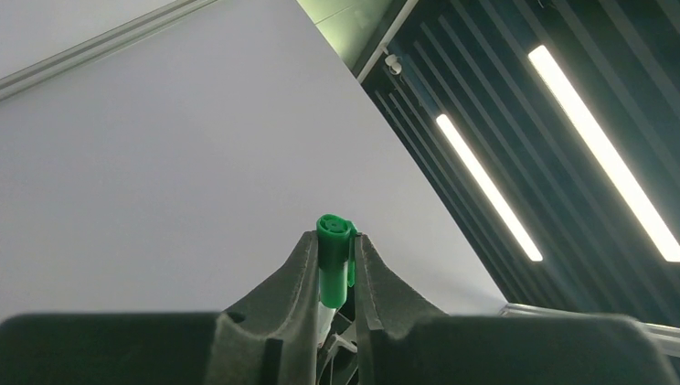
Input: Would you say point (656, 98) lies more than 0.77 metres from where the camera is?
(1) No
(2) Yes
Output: 2
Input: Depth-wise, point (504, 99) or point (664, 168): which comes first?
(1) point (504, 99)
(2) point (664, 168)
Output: 2
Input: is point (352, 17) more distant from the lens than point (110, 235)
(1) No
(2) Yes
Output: 2
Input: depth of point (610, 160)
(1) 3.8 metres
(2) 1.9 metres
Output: 2
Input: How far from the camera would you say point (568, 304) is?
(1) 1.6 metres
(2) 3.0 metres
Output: 2
